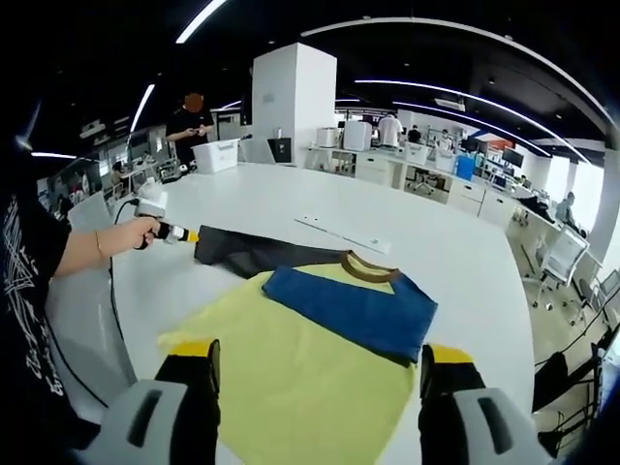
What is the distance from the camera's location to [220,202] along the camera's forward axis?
2.481ft

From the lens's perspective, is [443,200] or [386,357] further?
[443,200]

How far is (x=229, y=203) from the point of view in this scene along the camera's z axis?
0.739 meters

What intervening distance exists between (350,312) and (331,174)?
97.1 cm

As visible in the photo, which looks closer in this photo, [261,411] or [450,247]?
[261,411]

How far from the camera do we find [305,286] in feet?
1.245

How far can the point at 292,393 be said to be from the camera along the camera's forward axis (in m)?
0.214

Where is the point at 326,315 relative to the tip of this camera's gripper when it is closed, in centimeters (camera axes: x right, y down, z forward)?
(0.3, 5.4, 19.6)

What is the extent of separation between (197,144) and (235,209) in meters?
1.401

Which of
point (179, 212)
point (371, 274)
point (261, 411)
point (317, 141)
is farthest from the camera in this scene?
point (317, 141)

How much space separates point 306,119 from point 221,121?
15.082ft

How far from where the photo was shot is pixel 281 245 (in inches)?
19.62

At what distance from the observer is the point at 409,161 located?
196.6 cm

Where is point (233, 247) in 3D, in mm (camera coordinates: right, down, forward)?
(-207, -4, 469)

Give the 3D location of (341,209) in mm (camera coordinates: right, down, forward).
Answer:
(81, -139, 705)

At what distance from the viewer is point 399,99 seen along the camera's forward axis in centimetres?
483.6

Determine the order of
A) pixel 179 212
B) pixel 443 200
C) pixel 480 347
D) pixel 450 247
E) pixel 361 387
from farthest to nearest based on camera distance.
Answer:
1. pixel 443 200
2. pixel 179 212
3. pixel 450 247
4. pixel 480 347
5. pixel 361 387

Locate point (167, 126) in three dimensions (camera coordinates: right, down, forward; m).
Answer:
(-1.436, -1.166, 1.264)

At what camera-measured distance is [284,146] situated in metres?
2.506

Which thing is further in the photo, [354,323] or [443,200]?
[443,200]

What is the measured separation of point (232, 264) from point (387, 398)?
1.307ft

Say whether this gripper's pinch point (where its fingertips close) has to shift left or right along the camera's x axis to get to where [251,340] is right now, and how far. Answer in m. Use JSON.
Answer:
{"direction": "left", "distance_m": 0.114}

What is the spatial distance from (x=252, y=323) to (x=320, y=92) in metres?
3.295

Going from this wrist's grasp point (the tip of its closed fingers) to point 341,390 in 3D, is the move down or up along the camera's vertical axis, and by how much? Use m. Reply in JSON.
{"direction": "down", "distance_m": 0.131}

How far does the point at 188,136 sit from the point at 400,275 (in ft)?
6.454

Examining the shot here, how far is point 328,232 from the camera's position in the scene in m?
0.562

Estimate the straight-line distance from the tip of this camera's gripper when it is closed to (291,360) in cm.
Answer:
17.2
